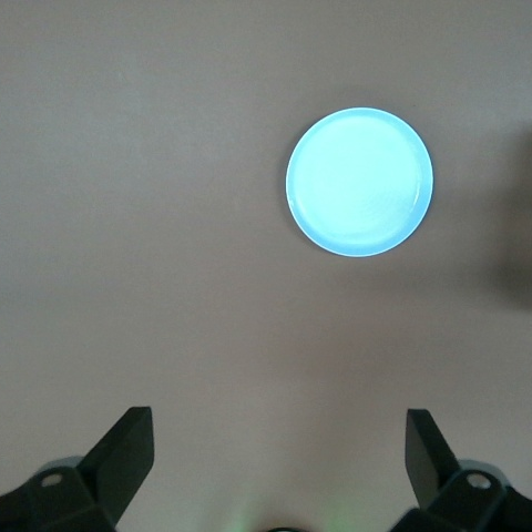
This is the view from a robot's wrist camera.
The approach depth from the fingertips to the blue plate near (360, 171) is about 41 centimetres.
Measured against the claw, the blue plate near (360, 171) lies right.
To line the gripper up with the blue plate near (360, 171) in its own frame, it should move 8 centimetres to the right and 16 centimetres up.
